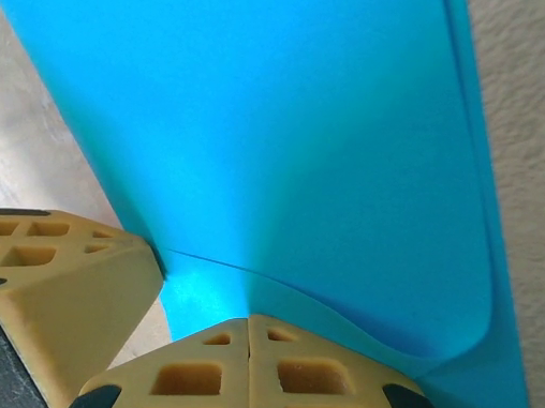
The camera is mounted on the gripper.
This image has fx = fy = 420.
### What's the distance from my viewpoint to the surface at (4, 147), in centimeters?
17.0

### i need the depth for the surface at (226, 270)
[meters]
0.090

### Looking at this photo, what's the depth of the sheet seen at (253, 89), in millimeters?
57

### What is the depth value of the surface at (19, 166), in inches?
6.7

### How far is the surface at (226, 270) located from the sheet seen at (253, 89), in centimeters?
4.5

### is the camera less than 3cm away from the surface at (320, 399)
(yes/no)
no

